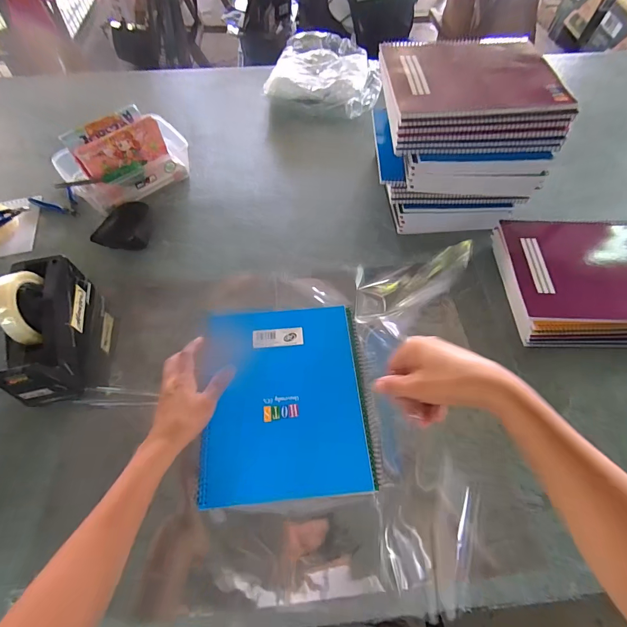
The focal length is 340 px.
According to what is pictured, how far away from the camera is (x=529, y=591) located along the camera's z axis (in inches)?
15.85

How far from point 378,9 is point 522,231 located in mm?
1324

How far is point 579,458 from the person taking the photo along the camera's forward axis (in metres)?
0.252

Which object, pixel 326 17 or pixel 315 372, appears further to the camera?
pixel 326 17

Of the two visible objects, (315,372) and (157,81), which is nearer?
(315,372)

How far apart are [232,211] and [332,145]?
0.299 meters

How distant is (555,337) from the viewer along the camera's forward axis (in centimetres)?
51.6

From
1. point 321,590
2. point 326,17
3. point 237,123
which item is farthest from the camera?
point 326,17

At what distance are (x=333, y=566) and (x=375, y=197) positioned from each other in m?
0.635

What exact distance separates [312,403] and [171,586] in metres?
0.339

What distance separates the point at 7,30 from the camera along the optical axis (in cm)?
186.9

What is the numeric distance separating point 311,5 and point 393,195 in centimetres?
162.5

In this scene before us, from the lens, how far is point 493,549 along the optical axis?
0.433 m

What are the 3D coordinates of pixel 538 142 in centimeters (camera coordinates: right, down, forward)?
(33.8, -25.7, 51.7)

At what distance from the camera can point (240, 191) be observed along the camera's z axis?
0.731 meters

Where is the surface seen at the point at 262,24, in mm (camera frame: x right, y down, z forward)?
(-299, -1697, 2020)

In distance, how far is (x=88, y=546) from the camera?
30.7 cm

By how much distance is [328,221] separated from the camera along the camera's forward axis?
69.1cm

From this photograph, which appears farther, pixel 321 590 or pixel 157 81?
pixel 157 81

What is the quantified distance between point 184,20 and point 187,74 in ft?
2.817

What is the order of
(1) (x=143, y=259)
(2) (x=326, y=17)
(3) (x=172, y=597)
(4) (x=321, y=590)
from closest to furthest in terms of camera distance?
(4) (x=321, y=590) < (3) (x=172, y=597) < (1) (x=143, y=259) < (2) (x=326, y=17)

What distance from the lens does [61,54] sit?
6.503ft

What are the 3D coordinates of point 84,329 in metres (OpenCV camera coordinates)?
(-0.363, 0.025, 0.546)
